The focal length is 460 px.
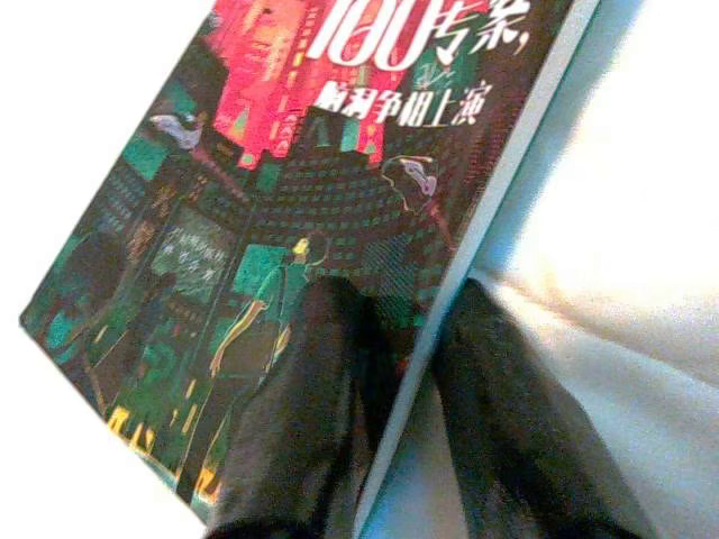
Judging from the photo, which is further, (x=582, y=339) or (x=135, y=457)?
(x=135, y=457)

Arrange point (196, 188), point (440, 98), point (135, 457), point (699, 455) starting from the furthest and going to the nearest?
point (196, 188), point (135, 457), point (440, 98), point (699, 455)

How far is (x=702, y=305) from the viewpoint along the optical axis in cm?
7.6

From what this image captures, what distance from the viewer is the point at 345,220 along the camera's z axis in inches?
4.25

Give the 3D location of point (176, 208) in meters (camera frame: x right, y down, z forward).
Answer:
(-0.057, -0.019, 0.146)

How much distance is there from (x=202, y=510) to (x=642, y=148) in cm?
12.2

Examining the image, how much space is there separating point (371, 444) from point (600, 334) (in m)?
0.046

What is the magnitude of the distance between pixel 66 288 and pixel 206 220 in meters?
0.066

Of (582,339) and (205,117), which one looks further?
(205,117)

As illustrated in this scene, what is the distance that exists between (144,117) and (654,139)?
161 millimetres

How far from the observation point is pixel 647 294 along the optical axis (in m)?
0.080

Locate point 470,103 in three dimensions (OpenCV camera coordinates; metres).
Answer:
(0.024, -0.034, 0.094)

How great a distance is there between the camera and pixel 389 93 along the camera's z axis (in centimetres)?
11.0

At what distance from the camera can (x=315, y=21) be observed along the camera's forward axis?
134 millimetres

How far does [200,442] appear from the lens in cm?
11.2

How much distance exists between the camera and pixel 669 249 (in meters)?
0.081

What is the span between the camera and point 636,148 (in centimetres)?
8.7

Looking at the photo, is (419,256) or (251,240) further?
(251,240)

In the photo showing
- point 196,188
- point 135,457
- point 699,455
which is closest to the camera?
point 699,455

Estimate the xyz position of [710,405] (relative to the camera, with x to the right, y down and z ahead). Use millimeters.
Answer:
(57, 22, 73)

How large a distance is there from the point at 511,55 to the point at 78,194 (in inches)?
6.15

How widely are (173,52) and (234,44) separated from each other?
0.031 m

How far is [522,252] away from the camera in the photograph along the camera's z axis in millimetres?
88
